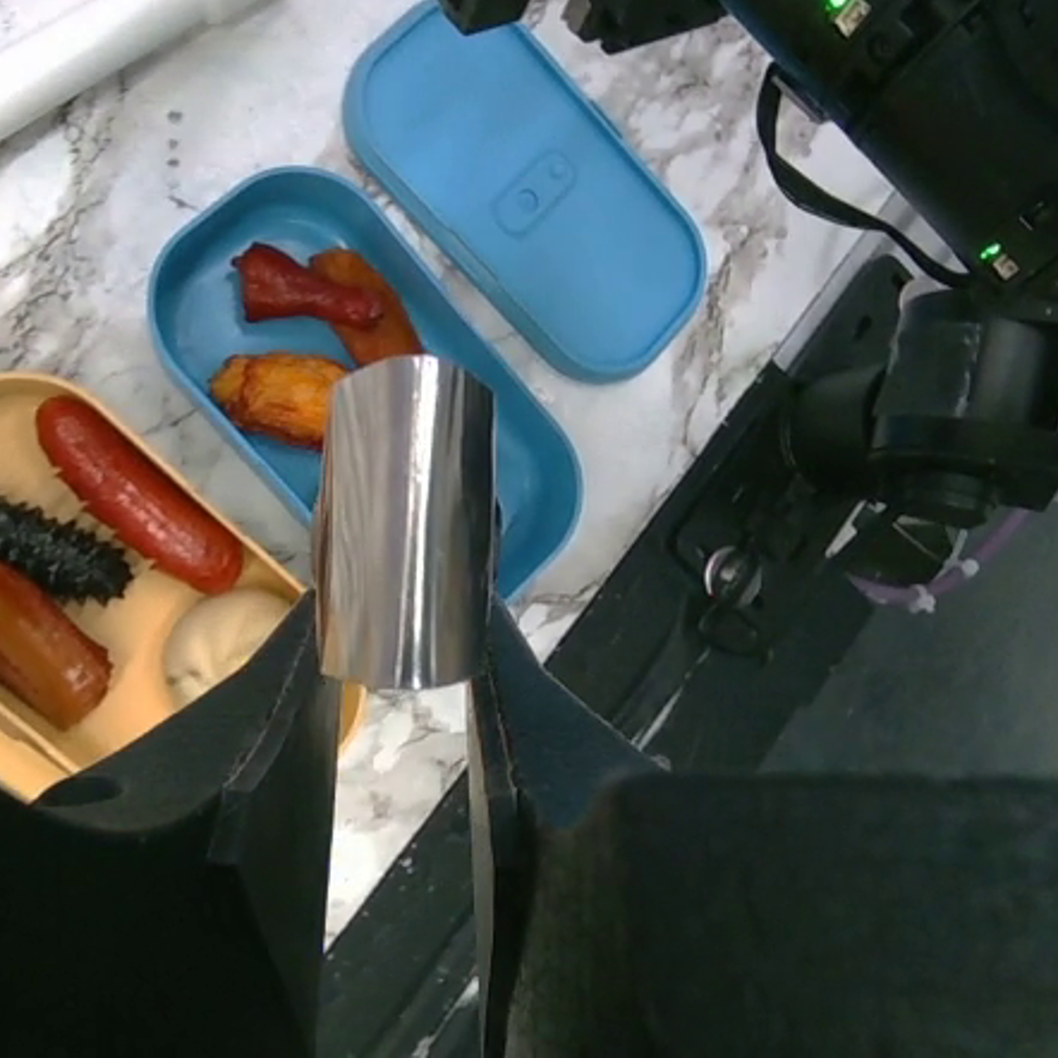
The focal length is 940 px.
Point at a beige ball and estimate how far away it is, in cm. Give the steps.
Pixel: (214, 640)
Endpoints: (167, 676), (270, 594)
Size in the image = √((270 − 167)² + (676 − 594)²) = 132 px
Physical size ≈ 4.9 cm
Distance from the camera = focal length × physical size / size in the image = 940 × 4.9 / 132 = 34.9 cm
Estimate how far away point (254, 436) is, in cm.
38.2
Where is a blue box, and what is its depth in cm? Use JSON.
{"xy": [534, 484], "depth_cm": 41.5}
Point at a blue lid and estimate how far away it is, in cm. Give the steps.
Pixel: (525, 185)
Endpoints: (388, 35), (668, 339)
Size in the image = √((668 − 388)² + (339 − 35)²) = 413 px
Physical size ≈ 18.4 cm
Distance from the camera = focal length × physical size / size in the image = 940 × 18.4 / 413 = 41.9 cm
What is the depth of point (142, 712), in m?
0.366
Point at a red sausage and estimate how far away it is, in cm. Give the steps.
Pixel: (137, 491)
Endpoints: (39, 411), (231, 585)
Size in the image = √((231 − 39)² + (585 − 411)²) = 259 px
Physical size ≈ 9.3 cm
Distance from the camera = focal length × physical size / size in the image = 940 × 9.3 / 259 = 33.8 cm
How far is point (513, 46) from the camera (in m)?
0.421
